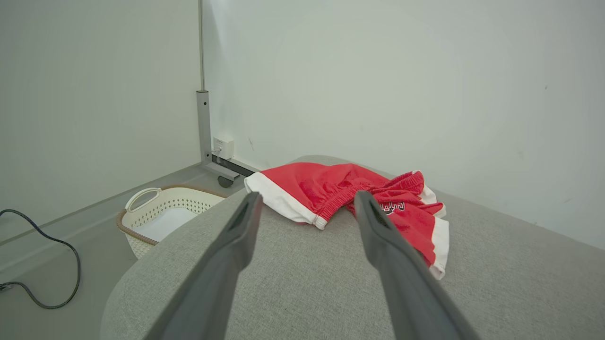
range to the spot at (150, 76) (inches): 27
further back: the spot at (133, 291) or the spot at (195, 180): spot at (195, 180)
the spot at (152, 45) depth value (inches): 26
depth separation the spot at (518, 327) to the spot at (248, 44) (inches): 24
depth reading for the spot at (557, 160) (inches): 22
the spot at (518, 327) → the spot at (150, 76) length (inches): 36
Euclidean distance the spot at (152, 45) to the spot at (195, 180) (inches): 20
